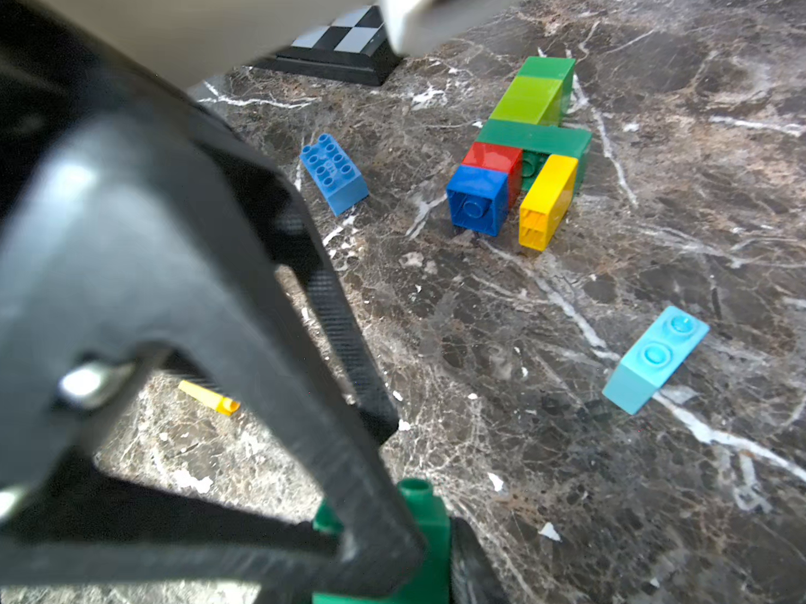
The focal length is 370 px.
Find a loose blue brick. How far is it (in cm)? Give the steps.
Pixel: (334, 174)
Endpoints: (316, 184), (352, 161)
Apparent span = sqrt((352 - 316)^2 + (184 - 161)^2) = 43 px
Physical span ≈ 3.3 cm
Depth = focal length * physical span / apparent span = 370 * 3.3 / 43 = 28.4 cm
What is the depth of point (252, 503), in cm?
21.2
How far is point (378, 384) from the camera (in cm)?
11.3
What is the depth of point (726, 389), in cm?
16.5
